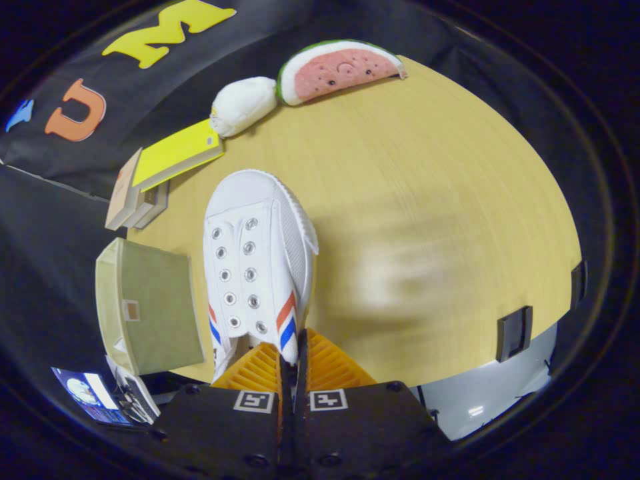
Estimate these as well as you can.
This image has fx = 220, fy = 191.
<question>In this picture, how far from the camera is point x=201, y=271? Reply in plain English.</question>
<answer>Measured from the camera, point x=201, y=271 is 36.5 centimeters away.</answer>
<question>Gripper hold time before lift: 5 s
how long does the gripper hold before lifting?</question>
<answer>It holds for 5 s before lifting.</answer>
<question>how much behind point x=385, y=165 is point x=137, y=185
Reply in plain English.</question>
<answer>Subtracting the depth of point x=385, y=165 from that of point x=137, y=185 gives 8.0 centimeters.</answer>
<question>How far away does the table at pixel x=427, y=201 sit from the point where this was shot? Reply in plain English.</question>
<answer>The table at pixel x=427, y=201 has a depth from the camera of 26.2 centimeters.</answer>
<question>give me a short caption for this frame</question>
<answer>Gripper at a white sneaker</answer>
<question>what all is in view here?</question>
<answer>A white shoe, a watermelon plush, a white bundle, a yellow box, some books, a greenish fabric bin and foam letters around a wooden table, plus the gripper.</answer>
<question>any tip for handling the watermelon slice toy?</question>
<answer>Soft plush, grip it gently</answer>
